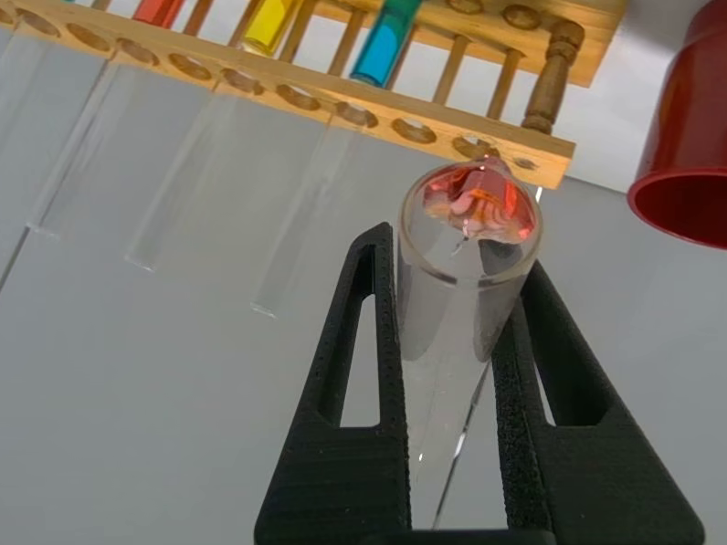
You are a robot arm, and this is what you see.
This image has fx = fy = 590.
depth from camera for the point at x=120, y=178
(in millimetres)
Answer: ~512 mm
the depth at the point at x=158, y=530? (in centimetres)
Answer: ~45.7 cm
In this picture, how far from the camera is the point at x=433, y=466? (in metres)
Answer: ~0.438 m
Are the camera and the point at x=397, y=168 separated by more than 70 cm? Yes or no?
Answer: no
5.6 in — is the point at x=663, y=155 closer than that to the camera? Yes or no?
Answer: no
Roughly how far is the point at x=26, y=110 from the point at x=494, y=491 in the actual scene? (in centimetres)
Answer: ~51.2 cm
